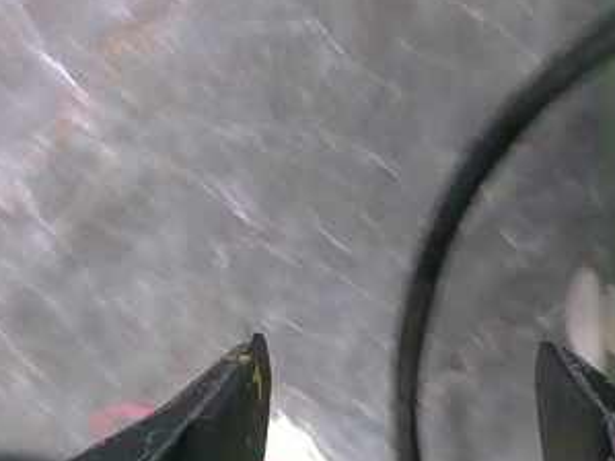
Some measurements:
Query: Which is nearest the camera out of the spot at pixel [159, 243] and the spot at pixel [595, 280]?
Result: the spot at pixel [595, 280]
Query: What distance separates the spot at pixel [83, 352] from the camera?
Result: about 23.3 cm
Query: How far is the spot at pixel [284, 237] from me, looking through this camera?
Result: about 21.7 cm
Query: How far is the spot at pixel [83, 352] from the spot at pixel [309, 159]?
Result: about 8.4 cm
